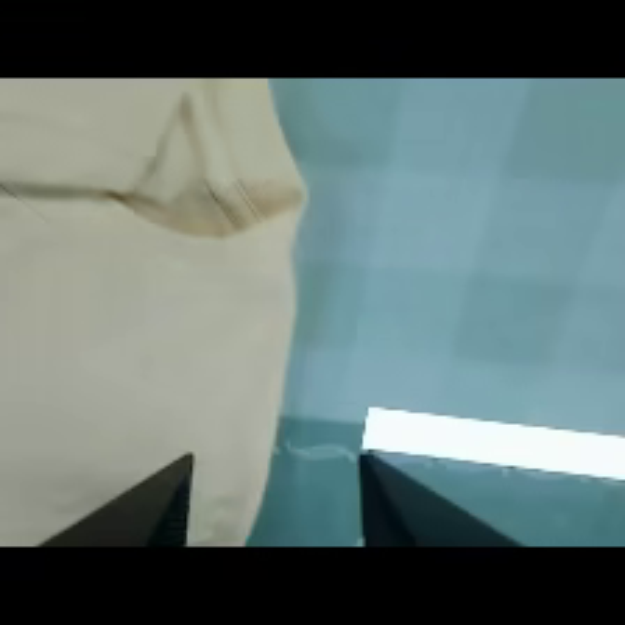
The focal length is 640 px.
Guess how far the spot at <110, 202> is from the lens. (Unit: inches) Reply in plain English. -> The estimated depth of the spot at <110, 202> from the camera is 10.1 inches.
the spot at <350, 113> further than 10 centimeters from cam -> yes
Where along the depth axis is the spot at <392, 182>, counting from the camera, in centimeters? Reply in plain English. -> In this image, the depth of the spot at <392, 182> is roughly 24.3 centimeters.
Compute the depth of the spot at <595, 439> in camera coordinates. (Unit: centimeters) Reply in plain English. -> The spot at <595, 439> lies at roughly 30.1 centimeters from the camera.
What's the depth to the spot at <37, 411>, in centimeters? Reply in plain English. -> The estimated depth of the spot at <37, 411> from the camera is 31.4 centimeters.
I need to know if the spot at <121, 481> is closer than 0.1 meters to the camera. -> no
